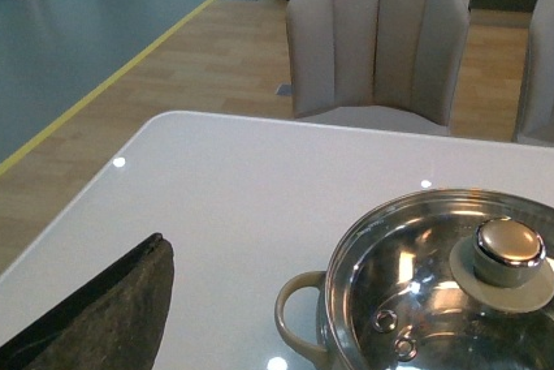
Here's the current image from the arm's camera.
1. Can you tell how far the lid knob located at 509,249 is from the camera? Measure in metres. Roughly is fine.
Around 0.32 meters
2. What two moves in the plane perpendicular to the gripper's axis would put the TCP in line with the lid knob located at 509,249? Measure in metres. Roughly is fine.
Right: 0.10 meters, then down: 0.15 meters
